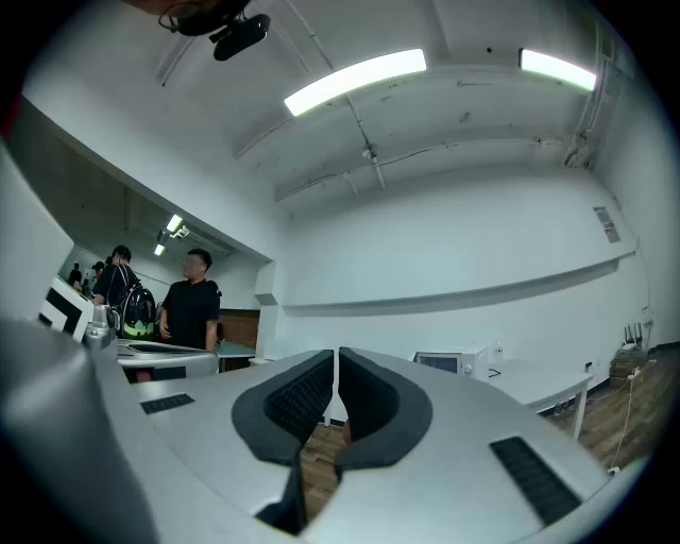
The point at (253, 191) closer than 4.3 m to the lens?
Yes
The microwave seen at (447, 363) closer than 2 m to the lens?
Yes
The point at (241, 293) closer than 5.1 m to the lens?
Yes
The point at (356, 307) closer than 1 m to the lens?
No
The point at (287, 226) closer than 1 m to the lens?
No
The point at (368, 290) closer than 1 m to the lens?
No
